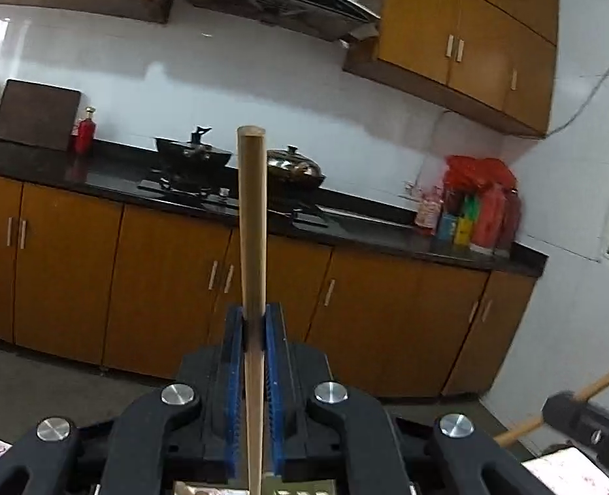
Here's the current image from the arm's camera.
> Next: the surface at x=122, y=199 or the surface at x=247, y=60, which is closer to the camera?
Looks like the surface at x=122, y=199.
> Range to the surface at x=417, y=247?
I'd say 1.70 m.
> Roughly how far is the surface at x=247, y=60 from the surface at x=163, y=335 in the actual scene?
approx 1.28 m
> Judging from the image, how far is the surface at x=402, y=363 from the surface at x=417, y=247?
I'd say 0.52 m.
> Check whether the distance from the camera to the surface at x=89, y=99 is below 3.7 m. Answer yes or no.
yes
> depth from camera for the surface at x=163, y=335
It's about 1.41 m away.
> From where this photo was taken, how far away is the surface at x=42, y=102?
Roughly 1.48 m.
